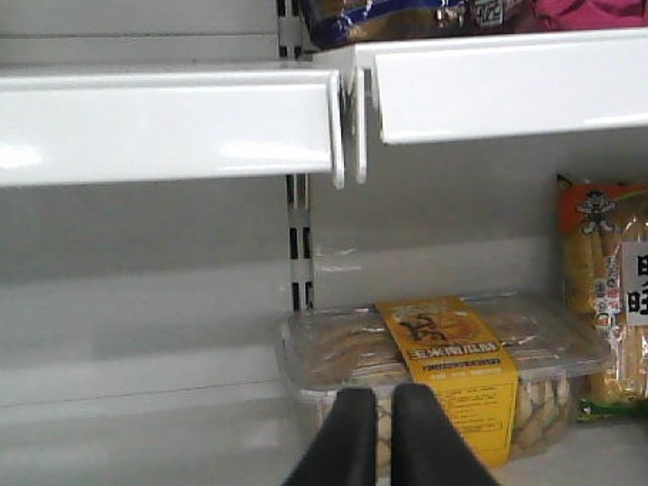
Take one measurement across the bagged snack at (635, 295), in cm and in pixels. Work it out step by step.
True span ≈ 18.9 cm
Edge pixels: (632, 185), (640, 412)
Span in the image = √((640 - 632)² + (412 - 185)²) = 227 px
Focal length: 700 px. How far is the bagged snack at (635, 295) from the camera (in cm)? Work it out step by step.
Depth = focal length × true span / span in the image = 700 × 18.9 / 227 = 58.3 cm
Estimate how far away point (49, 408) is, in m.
0.605
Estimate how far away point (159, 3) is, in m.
0.529
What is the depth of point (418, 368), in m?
0.480
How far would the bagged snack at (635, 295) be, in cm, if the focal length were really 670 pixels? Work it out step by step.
Depth = focal length × true span / span in the image = 670 × 18.9 / 227 = 55.8 cm
